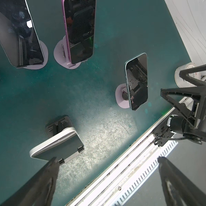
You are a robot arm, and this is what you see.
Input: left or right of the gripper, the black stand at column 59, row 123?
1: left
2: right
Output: 1: left
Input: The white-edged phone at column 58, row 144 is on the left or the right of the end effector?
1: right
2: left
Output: 2: left
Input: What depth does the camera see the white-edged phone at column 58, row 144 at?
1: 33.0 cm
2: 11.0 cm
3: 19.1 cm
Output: 3: 19.1 cm
